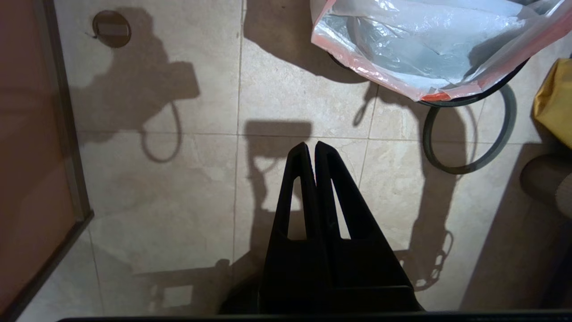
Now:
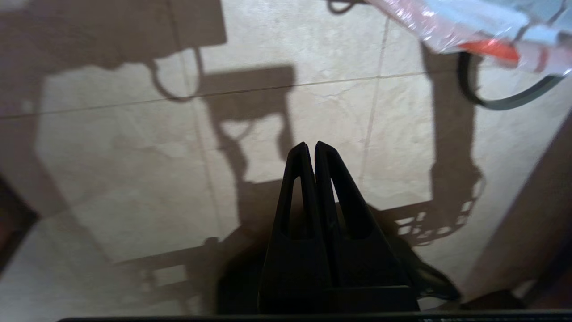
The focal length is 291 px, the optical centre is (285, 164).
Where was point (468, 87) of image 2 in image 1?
[431, 154]
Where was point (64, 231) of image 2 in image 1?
[106, 234]
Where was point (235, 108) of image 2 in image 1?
[267, 147]
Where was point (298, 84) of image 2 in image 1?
[313, 136]
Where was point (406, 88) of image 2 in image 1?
[387, 149]
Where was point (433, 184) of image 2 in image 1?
[410, 234]
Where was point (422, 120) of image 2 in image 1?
[399, 176]
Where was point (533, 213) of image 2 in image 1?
[496, 277]
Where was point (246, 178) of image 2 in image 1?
[263, 205]
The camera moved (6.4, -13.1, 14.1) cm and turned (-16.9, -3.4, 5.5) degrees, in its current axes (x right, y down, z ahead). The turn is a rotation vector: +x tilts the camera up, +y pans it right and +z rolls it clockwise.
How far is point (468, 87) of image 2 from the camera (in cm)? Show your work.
Match in image 1: (431, 154)
Lens distortion: small
Corrected for the turn = (431, 154) rotated by (16.9, 3.4, -5.5) degrees = (458, 46)
Disparity in y = 46 - 87 = -41 px
Pixels from centre = 46 - 164 = -118 px
Depth = (focal length * move down - pixels from centre * move ahead) / disparity = (291 * (-13.1) - (-118) * 14.1) / (-41) = (-3812.1 - (-1663.8)) / (-41) = -2148.3 / (-41) = 52.4 cm
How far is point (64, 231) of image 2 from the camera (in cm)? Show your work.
Match in image 1: (106, 234)
Lens distortion: small
Corrected for the turn = (106, 234) rotated by (16.9, 3.4, -5.5) degrees = (137, 161)
Disparity in x = 137 - 64 = 73 px
Pixels from centre = 137 - 285 = -148 px
Depth = (focal length * move right - pixels from centre * move ahead) / disparity = (291 * 6.4 - (-148) * 14.1) / 73 = (1862.4 - (-2086.8)) / 73 = 3949.2 / 73 = 54.1 cm
